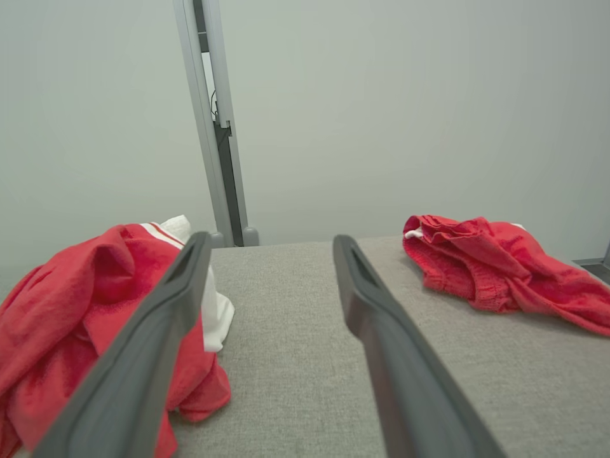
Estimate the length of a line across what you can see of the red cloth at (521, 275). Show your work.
Actual span ~ 6.9 cm
Edges: (514, 311), (530, 235)
Span in pixels = sqrt((530 - 514)**2 + (311 - 235)**2) = 78 px
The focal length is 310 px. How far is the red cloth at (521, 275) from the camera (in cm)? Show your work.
Depth = focal length * actual span / span in pixels = 310 * 6.9 / 78 = 27.4 cm
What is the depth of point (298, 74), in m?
0.62
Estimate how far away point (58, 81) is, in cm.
61.8
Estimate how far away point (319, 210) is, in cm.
75.2
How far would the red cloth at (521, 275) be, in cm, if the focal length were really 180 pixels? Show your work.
Depth = focal length * actual span / span in pixels = 180 * 6.9 / 78 = 15.9 cm
